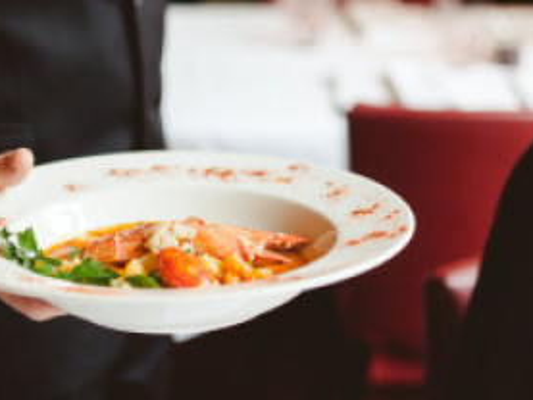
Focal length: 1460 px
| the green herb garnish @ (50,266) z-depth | 0.837 m. |
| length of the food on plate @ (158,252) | 0.177 m. |
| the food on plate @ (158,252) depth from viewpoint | 0.840 m. |
